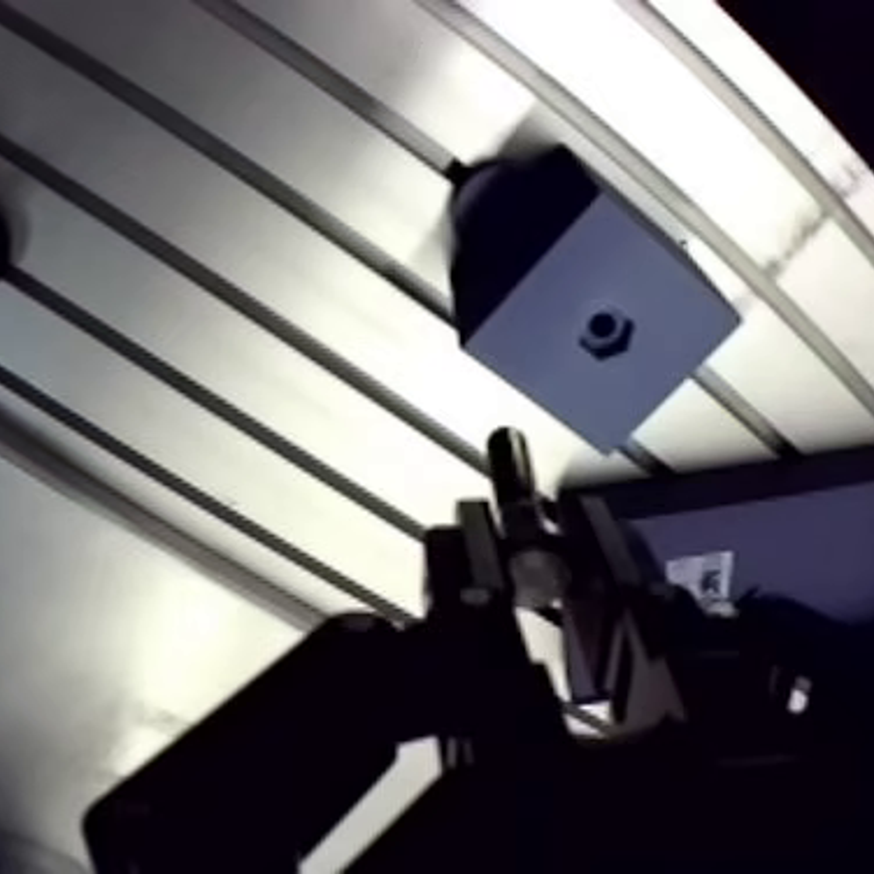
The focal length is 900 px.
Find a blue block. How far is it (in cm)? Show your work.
Pixel: (589, 291)
Edges: (498, 373), (638, 209)
Apparent size = √((638 − 498)² + (373 − 209)²) = 216 px
Physical size ≈ 7.6 cm
Distance = focal length × physical size ÷ apparent size = 900 × 7.6 ÷ 216 = 31.7 cm
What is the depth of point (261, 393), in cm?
40.3
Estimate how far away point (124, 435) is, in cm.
41.6
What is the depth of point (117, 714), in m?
0.508
